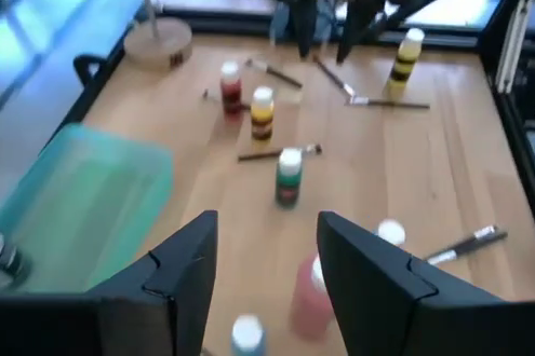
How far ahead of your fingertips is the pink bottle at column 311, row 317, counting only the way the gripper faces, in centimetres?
15.7 cm forward.
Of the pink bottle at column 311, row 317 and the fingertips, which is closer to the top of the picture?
The fingertips are closer to the top edge than the pink bottle at column 311, row 317.
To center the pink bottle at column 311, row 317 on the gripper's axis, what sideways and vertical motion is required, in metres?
Move the gripper 0.060 m right and 0.186 m down.
